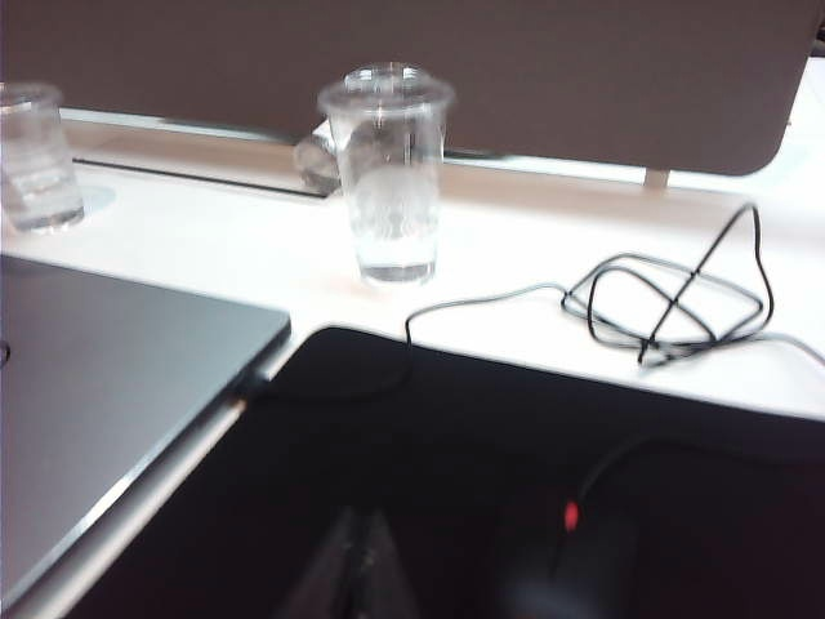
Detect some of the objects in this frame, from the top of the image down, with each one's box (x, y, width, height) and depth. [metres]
black desk divider panel: [1, 0, 821, 174], 0.544 m
clear plastic cup: [318, 62, 137, 220], 0.377 m
clear plastic cup: [0, 83, 84, 149], 0.546 m
black cable: [405, 202, 420, 166], 0.441 m
silver laptop: [0, 257, 290, 349], 0.355 m
black mouse pad: [70, 329, 755, 290], 0.319 m
black computer mouse: [494, 489, 144, 130], 0.234 m

